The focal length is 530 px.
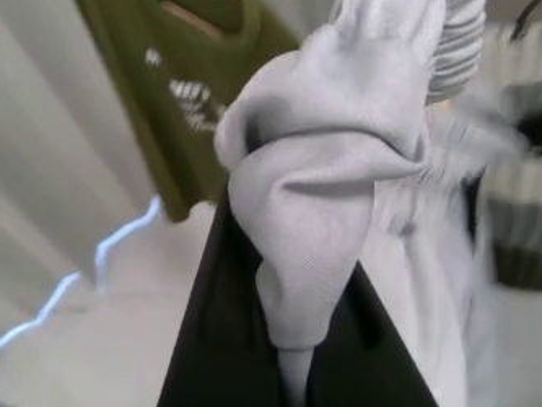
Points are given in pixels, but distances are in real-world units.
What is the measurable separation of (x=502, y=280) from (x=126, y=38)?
39.47 inches

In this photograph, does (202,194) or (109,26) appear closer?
(109,26)

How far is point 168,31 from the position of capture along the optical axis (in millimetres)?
522

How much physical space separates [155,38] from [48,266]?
3.389ft

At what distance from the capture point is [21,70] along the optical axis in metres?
1.067

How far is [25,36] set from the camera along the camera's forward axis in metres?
1.042

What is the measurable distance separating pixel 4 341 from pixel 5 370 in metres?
0.085

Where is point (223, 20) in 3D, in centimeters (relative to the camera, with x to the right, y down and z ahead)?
(-4.7, -17.7, 50.6)

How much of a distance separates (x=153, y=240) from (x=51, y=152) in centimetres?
41.8

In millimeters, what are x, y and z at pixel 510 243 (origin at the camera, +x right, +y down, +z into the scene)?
(468, 79, 1086)

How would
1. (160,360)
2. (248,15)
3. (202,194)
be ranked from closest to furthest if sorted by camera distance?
(248,15) < (202,194) < (160,360)

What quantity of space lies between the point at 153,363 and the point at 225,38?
3.196ft

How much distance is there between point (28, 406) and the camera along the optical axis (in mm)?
1275

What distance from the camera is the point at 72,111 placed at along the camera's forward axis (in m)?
1.203

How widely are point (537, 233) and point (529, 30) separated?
387 mm

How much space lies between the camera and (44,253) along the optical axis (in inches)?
52.62

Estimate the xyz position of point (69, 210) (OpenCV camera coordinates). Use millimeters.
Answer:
(-527, 20, 1329)

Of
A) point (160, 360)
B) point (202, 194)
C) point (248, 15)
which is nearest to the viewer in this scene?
point (248, 15)

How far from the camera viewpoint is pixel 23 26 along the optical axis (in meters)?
1.030

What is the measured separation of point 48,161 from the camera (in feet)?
3.980

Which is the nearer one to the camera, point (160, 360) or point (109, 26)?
point (109, 26)

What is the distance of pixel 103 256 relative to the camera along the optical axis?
1.489 metres
